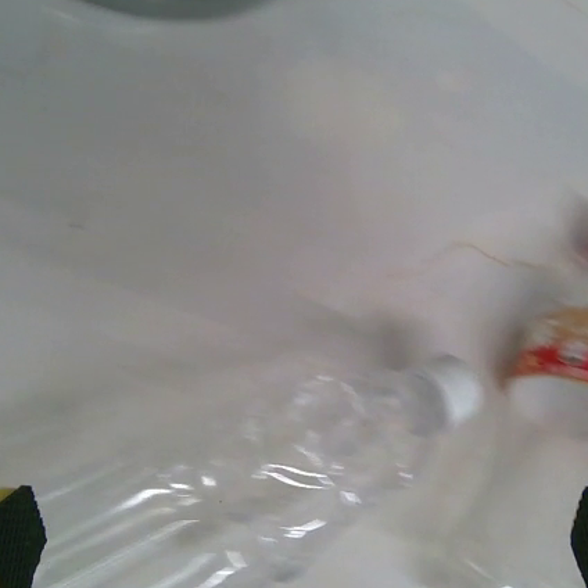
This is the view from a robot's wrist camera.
Question: How much more must the gripper move forward for its fingers to be level with the plastic bottle near (x=153, y=555)? Answer in m. Return JSON.
Answer: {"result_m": 0.079}

Question: What's the planar correction from the current tool axis to the plastic bottle near (x=153, y=555)? Answer in m. Return JSON. Count right and up as positive.
Answer: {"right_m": -0.057, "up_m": -0.105}

